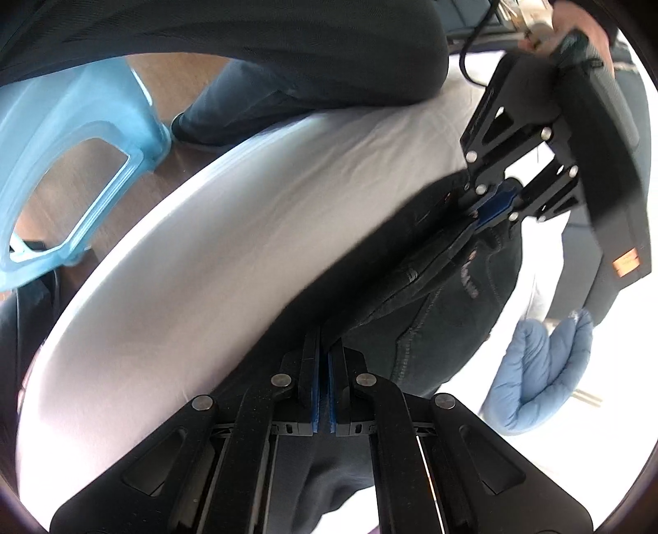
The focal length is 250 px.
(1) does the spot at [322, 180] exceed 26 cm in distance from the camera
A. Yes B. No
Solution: B
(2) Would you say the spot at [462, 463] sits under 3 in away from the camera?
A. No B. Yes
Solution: B
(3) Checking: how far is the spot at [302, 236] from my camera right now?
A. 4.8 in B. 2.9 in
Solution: A
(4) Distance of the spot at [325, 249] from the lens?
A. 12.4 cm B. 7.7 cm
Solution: A
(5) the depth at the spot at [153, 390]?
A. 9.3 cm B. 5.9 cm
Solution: A
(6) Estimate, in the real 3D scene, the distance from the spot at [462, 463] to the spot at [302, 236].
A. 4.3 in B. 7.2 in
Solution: A
